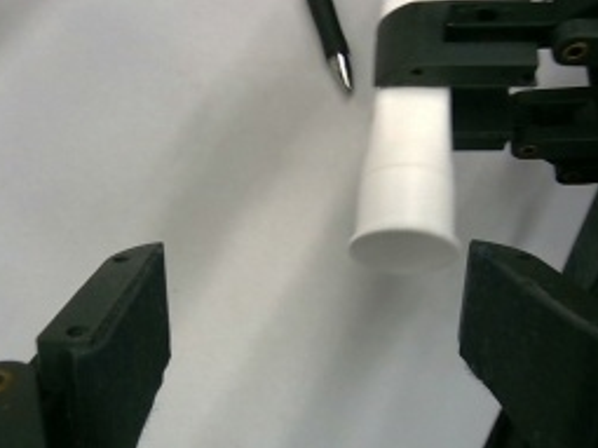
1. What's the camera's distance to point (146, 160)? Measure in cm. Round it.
22
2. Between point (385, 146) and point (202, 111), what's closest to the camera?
point (385, 146)
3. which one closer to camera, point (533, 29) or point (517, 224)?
point (533, 29)
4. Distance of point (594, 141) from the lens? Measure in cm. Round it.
16
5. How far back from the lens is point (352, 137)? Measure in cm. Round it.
24
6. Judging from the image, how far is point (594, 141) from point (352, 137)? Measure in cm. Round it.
10
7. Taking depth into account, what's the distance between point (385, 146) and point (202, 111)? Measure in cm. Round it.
11
